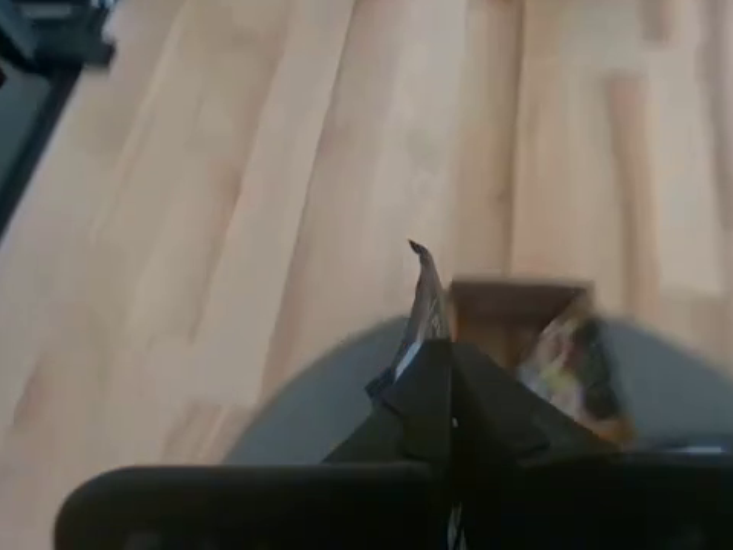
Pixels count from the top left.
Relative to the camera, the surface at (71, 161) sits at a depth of 36.3 centimetres.
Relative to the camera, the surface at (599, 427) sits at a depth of 21.0 centimetres.
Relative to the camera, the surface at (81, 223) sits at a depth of 34.2 centimetres.
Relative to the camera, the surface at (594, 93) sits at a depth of 35.4 centimetres.
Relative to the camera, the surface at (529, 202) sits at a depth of 32.3 centimetres.
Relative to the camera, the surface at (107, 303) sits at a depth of 31.8 centimetres.
